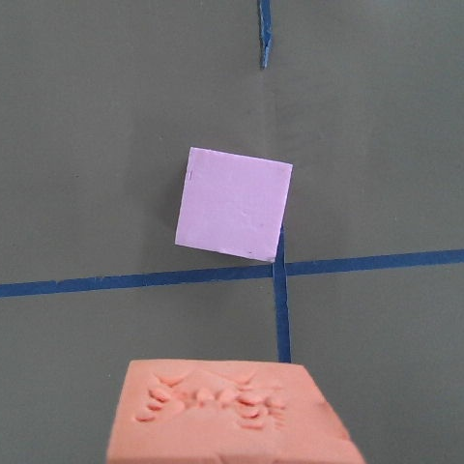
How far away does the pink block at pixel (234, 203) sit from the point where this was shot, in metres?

About 0.269 m.

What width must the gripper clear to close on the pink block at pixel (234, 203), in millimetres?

About 62 mm.

